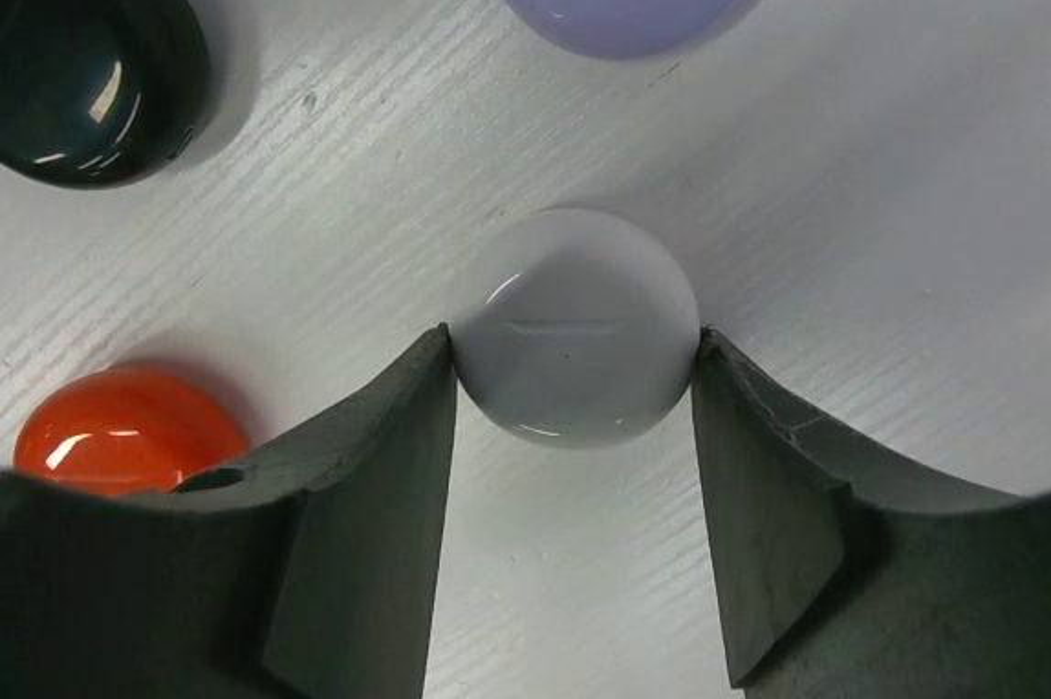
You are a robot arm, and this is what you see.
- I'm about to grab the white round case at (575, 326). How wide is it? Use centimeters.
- The white round case at (575, 326): about 4.7 cm.
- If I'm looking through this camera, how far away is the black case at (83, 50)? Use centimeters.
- About 12.2 cm.
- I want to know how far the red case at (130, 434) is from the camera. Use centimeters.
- About 14.8 cm.
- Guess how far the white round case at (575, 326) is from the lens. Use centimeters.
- 12.9 cm.
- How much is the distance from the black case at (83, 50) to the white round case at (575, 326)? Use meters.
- Best guess: 0.098 m.
